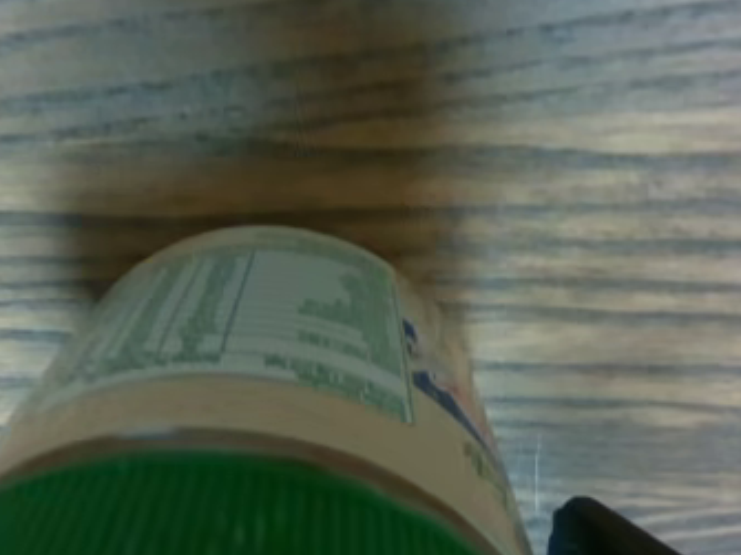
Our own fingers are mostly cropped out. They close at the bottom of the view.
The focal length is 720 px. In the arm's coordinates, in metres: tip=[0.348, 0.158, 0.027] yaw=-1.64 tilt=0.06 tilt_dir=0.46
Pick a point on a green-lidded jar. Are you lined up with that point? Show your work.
Green-lidded jar: pixel (233, 507)
Where the gripper would land: (294, 396)
Error right in the picture ≈ -0.003 m
Error up in the picture ≈ 0.026 m (measured parallel to the ground, though from here the point appears below the landing spot)
Picture right, in the arm's axes = (cos(yaw), sin(yaw)) = (cos(-1.64), sin(-1.64)) = (-0.069, -0.998)
Picture up, in the arm's axes = (-sin(yaw), cos(yaw)) = (0.998, -0.069)
Move = error right × picture right + error up × picture up = -0.003 × (-0.069, -0.998) + 0.026 × (0.998, -0.069) = (0.026, 0.001) m
New position = tip + move = (0.348, 0.158) + (0.026, 0.001) = (0.374, 0.159) m
Length of the move = √(0.026² + 0.001²) = 0.026 m
Lined up (within 0.02 m)? 0.026 ≥ 0.02, so no
